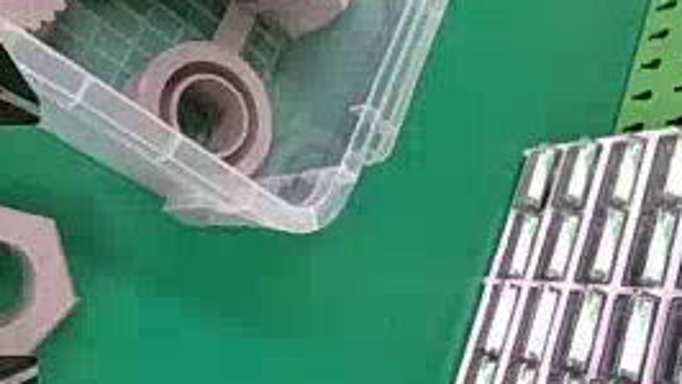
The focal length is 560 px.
the point at (44,311)–the point at (239,93) distance (mm): 191
depth separation the point at (226,364) to the point at (385,311) (mm): 108
depth to the point at (137,280) (mm): 377
